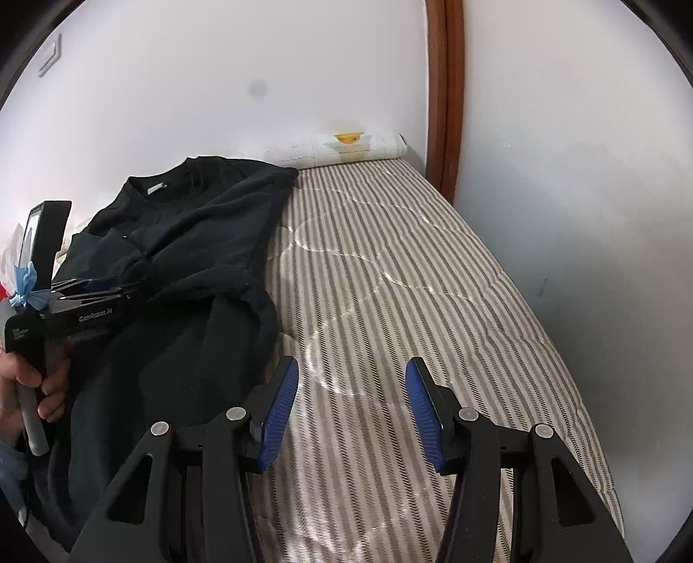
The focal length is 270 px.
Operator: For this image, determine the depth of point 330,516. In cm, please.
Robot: 12.1 centimeters
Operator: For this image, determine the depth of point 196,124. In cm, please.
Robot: 36.9 centimeters
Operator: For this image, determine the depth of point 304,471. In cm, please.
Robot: 14.1 centimeters
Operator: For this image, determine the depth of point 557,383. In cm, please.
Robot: 16.4 centimeters
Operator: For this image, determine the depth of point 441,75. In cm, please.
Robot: 37.3 centimeters
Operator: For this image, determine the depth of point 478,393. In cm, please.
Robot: 17.0 centimeters
